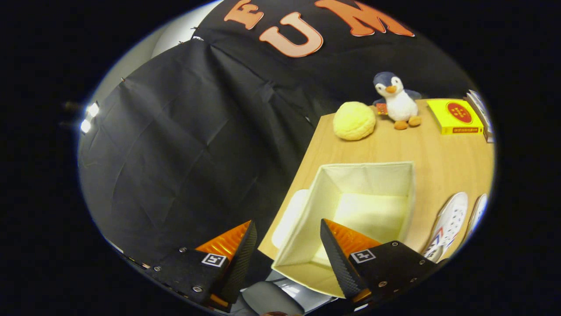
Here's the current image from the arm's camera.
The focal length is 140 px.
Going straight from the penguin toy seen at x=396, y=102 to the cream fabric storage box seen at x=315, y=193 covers 16.8 inches.
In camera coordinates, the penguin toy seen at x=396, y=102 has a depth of 12.6 inches.
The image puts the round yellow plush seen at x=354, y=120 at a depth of 16.6 inches.
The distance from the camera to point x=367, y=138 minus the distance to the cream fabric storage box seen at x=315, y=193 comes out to 6.3 inches.
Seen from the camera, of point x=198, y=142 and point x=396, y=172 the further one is point x=198, y=142.
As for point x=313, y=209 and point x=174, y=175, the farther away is point x=174, y=175.
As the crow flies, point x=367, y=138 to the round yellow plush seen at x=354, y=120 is 3.9 inches.
